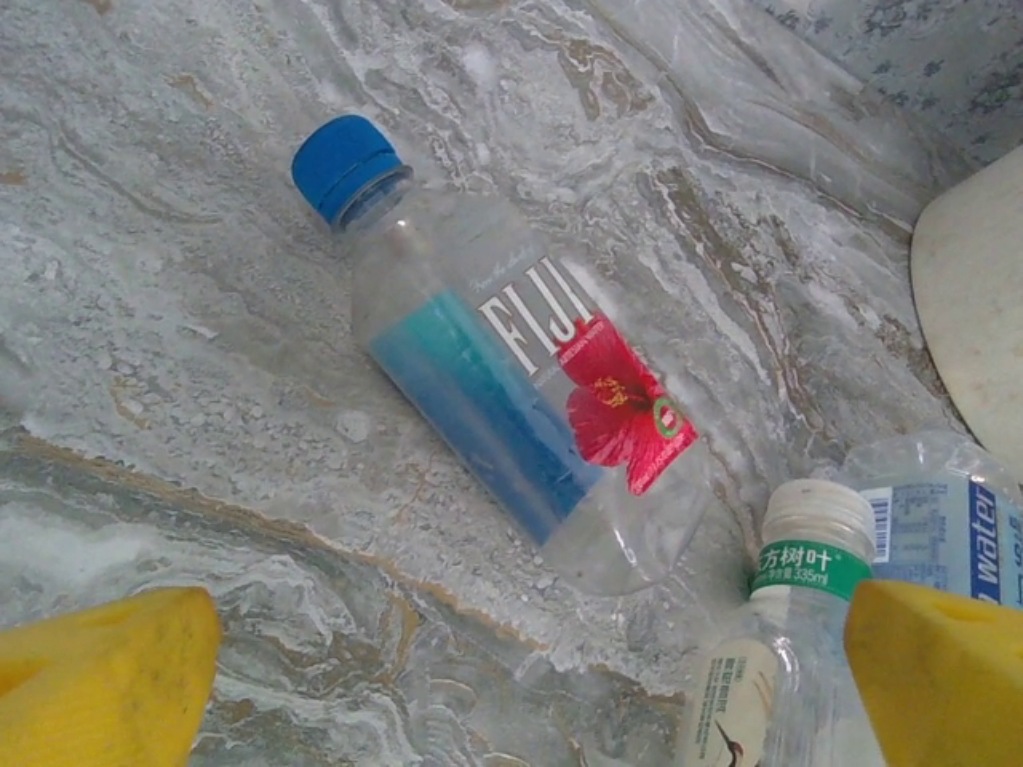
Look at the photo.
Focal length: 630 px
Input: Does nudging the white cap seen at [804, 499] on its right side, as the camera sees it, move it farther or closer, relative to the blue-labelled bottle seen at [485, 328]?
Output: Closer.
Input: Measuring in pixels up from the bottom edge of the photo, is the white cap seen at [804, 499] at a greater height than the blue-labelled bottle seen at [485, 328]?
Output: No.
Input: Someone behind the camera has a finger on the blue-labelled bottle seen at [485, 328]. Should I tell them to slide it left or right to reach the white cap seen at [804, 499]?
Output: Right.
